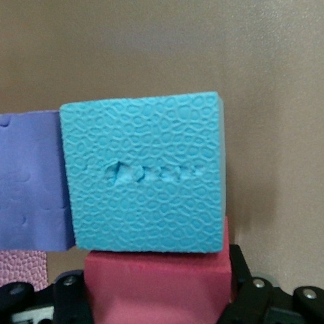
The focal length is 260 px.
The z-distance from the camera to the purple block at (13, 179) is 107 mm.
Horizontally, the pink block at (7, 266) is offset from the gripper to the left.
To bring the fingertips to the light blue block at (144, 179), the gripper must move 6 mm to the left, 62 mm up and 63 mm back.
